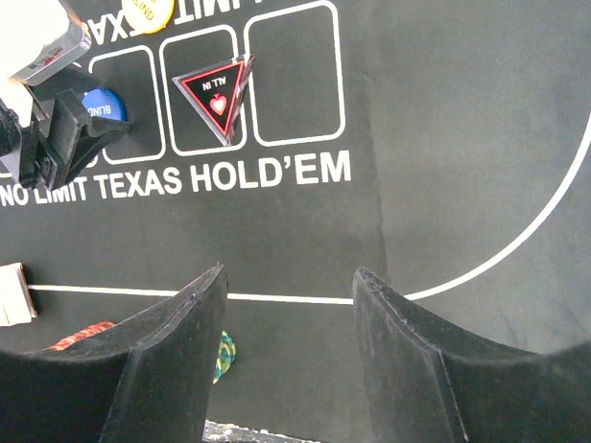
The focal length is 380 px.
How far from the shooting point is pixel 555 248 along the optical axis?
24.0 centimetres

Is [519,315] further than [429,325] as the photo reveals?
Yes

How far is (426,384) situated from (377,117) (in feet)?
0.728

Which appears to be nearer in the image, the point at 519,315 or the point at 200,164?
the point at 519,315

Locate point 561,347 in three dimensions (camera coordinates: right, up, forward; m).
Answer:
(0.178, -0.085, 0.250)

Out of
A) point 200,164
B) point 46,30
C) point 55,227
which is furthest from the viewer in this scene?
point 55,227

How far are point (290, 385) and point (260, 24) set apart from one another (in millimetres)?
295

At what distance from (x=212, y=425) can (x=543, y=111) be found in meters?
0.388

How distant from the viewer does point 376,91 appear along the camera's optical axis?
0.260 m

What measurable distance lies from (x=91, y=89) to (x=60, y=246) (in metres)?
0.171

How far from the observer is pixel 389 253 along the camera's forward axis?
0.909 feet

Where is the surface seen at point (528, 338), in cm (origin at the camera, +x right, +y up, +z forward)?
(15.9, -8.0, 25.6)

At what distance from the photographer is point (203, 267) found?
1.097 ft

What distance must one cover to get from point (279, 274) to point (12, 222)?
12.56 inches

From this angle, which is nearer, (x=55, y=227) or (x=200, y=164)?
(x=200, y=164)

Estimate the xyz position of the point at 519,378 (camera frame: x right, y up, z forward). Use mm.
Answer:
(27, -19, 45)

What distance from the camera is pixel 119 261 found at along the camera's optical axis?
367 millimetres

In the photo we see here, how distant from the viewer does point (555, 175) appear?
9.19 inches

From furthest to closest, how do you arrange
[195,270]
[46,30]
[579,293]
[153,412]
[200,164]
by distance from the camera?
[195,270], [200,164], [579,293], [46,30], [153,412]

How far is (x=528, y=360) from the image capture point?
0.137 ft

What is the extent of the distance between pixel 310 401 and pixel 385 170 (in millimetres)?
206

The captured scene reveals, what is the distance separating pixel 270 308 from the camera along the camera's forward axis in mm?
319

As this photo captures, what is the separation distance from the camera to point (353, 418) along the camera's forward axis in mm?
312
